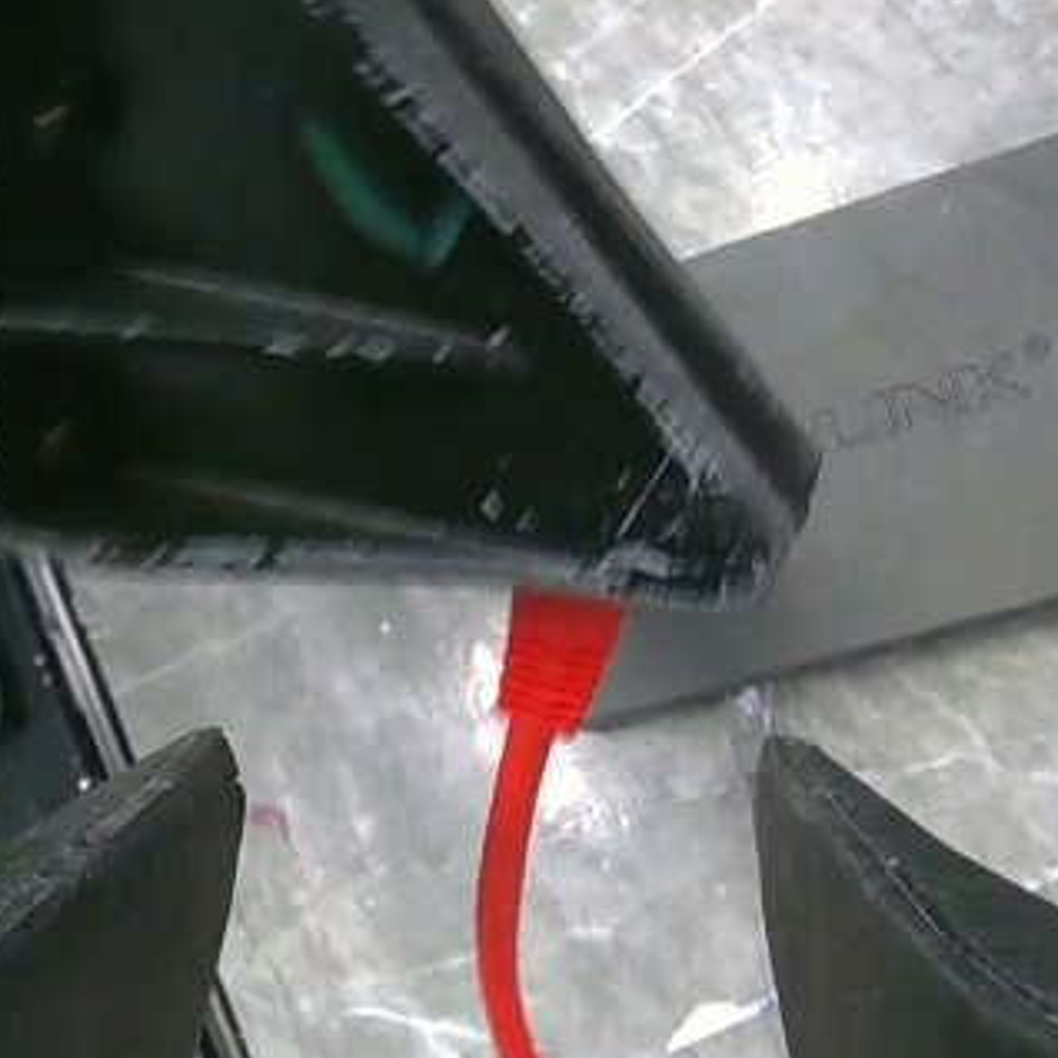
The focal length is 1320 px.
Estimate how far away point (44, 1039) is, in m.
0.092
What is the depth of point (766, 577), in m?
0.137
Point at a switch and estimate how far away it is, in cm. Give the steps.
Pixel: (1013, 380)
Endpoints: (806, 221), (944, 635)
Span in pixels = sqrt((944 - 806)**2 + (635 - 221)**2) = 436 px
Real span ~ 9.9 cm
Depth = focal length * real span / span in pixels = 1320 * 9.9 / 436 = 30.0 cm
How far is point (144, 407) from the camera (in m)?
0.130
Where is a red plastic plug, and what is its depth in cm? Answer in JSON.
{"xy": [553, 657], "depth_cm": 15.2}
